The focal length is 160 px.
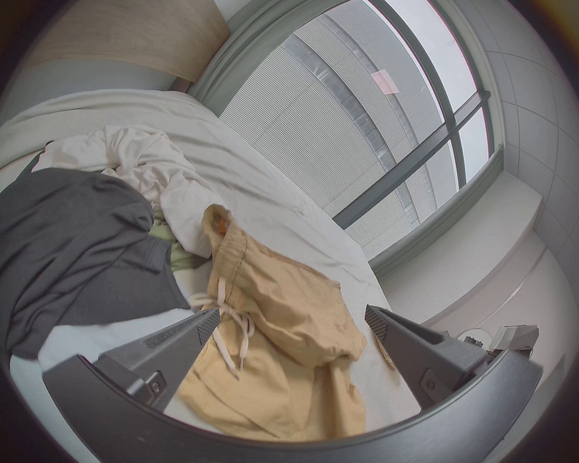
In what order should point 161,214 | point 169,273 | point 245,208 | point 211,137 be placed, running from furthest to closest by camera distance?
point 211,137 → point 245,208 → point 161,214 → point 169,273

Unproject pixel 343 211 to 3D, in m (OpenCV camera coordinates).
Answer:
(0.531, -0.199, 1.473)

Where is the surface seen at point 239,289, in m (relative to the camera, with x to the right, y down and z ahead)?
(-0.057, 0.068, 0.173)

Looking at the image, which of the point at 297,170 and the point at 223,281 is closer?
the point at 223,281

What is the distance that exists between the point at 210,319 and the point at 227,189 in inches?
14.26

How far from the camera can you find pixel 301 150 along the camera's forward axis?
1.095m

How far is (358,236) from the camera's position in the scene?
1.659 metres

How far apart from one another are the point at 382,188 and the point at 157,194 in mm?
1521

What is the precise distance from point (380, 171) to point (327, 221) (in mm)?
741

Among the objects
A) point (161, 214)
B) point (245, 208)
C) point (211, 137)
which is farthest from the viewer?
point (211, 137)

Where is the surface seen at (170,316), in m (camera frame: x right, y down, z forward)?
(-0.117, 0.084, 0.119)

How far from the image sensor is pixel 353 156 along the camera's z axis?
3.793ft

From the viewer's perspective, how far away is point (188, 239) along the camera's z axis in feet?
0.648

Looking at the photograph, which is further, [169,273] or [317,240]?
[317,240]

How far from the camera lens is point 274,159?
1113 millimetres

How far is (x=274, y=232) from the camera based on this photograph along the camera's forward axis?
1.413 feet

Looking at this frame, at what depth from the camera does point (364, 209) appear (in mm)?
1336

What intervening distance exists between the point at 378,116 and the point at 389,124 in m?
0.132

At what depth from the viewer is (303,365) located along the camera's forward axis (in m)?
0.203

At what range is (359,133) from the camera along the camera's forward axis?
103.9 centimetres

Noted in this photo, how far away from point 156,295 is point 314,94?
4.232 feet

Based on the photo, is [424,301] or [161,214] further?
[424,301]

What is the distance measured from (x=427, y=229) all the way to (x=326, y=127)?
1.539 meters
